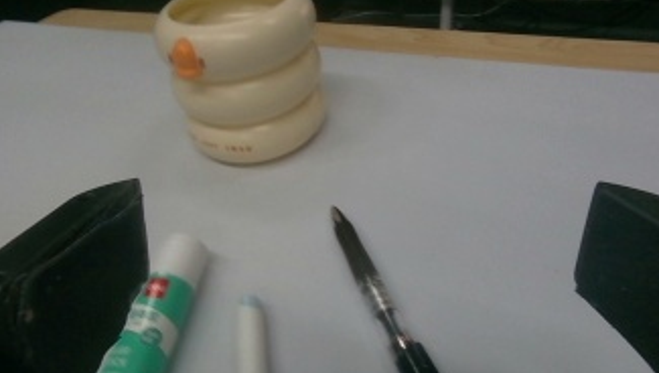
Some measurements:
viewer distance to the slim white stick at pixel (x=254, y=359) ... 20 cm
camera depth of the black pen at pixel (x=384, y=307) ... 21 cm
shallower of the spot at (x=570, y=128) and the spot at (x=284, y=353) ... the spot at (x=284, y=353)
the spot at (x=601, y=159) depth ... 27 cm
